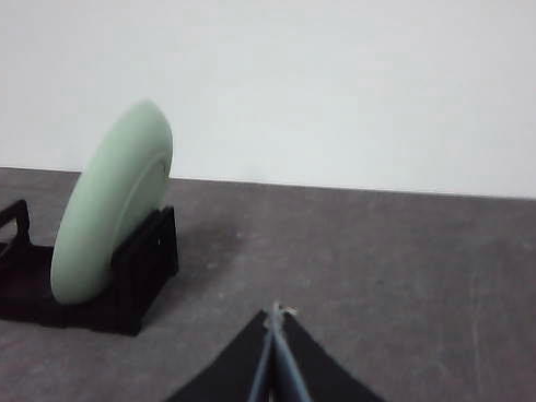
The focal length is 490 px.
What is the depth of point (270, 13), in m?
0.69
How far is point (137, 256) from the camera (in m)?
0.43
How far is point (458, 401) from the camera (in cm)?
37.5
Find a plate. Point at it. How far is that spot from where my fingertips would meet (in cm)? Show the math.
Where the fingertips would meet: pixel (278, 320), depth ≈ 13.4 cm
Plate: pixel (123, 184), depth ≈ 38.1 cm
Ahead = object depth - fingertip depth = 38.1 - 13.4 = 24.7 cm
Right of the fingertips ≈ -12.0 cm
Down from the fingertips ≈ -5.8 cm
Distance = sqrt(ahead^2 + right^2 + down^2) = sqrt(24.7^2 + (-12.0)^2 + (-5.8)^2) = 28.1 cm
